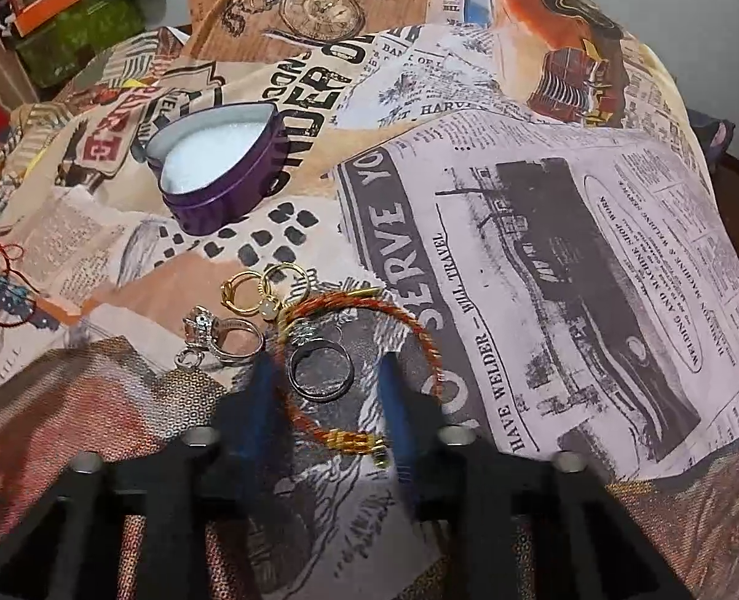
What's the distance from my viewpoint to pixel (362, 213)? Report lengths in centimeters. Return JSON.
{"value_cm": 16.5}
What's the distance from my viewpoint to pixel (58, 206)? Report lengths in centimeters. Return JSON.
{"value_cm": 21.7}
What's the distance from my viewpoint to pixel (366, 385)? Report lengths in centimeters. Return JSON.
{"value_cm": 12.2}
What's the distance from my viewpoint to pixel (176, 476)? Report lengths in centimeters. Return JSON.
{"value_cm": 6.1}
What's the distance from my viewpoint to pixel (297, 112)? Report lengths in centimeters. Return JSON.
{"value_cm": 26.3}
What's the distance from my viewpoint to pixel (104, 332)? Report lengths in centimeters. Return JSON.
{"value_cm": 13.3}
